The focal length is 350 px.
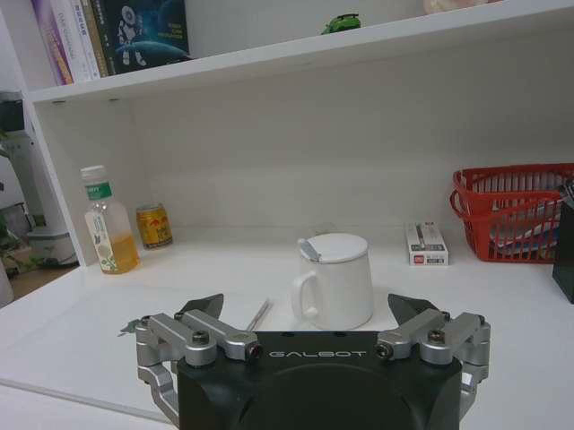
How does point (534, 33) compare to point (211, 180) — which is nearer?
point (534, 33)

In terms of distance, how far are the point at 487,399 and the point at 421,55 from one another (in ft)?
1.79

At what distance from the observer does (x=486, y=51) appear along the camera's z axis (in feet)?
1.91

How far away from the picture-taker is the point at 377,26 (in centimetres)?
41.4

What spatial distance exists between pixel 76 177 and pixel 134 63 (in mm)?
257

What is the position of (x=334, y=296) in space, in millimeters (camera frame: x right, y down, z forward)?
(54, 89, 408)

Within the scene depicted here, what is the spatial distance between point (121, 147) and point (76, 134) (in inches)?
4.56

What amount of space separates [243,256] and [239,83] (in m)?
0.36

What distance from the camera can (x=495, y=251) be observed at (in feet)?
1.73

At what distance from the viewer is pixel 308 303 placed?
1.385 ft

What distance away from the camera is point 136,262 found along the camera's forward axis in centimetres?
69.5

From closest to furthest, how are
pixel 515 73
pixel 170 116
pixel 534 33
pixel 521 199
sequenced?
pixel 521 199, pixel 534 33, pixel 515 73, pixel 170 116

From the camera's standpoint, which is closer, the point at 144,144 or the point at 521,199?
the point at 521,199

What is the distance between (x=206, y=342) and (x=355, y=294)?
0.31m

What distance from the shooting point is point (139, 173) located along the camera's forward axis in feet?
2.85

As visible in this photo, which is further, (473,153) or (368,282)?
(473,153)

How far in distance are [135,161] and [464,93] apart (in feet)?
2.38

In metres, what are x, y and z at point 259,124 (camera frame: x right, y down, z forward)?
(-0.060, -0.201, 0.749)

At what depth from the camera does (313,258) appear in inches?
15.80

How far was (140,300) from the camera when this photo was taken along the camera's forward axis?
1.739 ft

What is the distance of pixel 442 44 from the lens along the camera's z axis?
20.73 inches

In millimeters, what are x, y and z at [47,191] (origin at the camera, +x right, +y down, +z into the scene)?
(-1802, -209, 2618)

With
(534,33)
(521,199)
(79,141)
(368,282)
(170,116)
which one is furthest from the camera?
(170,116)
